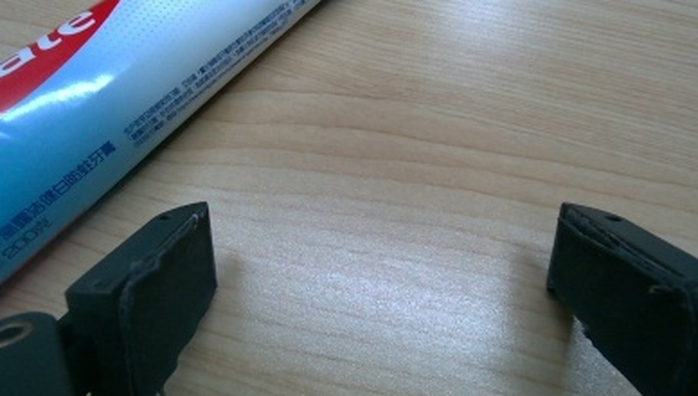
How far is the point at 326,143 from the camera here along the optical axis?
12.4cm

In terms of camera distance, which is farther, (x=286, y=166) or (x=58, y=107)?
(x=286, y=166)

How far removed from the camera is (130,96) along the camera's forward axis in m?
0.101

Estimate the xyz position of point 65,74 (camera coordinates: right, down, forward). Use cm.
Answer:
(-6.9, -3.0, 9.4)

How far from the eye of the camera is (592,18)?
150mm

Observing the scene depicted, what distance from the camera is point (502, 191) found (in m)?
0.116

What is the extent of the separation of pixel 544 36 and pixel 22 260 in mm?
178

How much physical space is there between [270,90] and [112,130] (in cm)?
5.2

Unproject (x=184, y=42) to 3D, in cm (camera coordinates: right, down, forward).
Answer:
(-4.6, -4.4, 11.0)

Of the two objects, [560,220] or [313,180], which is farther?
[313,180]

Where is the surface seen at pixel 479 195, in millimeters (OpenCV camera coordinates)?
(39, -1, 116)

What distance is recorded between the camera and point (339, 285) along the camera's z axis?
0.104 m

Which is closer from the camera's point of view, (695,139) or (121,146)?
(121,146)

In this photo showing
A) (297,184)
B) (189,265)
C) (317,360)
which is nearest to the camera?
(189,265)

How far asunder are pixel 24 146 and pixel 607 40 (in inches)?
7.27

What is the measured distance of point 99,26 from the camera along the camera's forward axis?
10.2cm

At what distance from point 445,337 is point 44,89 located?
11.4 centimetres

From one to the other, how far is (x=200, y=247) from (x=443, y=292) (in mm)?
62

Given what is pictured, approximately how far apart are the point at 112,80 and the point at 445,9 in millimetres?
120

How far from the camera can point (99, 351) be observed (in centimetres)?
5.5

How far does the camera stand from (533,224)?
0.366ft

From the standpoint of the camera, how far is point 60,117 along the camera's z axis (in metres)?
0.091

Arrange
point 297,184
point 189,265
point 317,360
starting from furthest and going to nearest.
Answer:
point 297,184
point 317,360
point 189,265
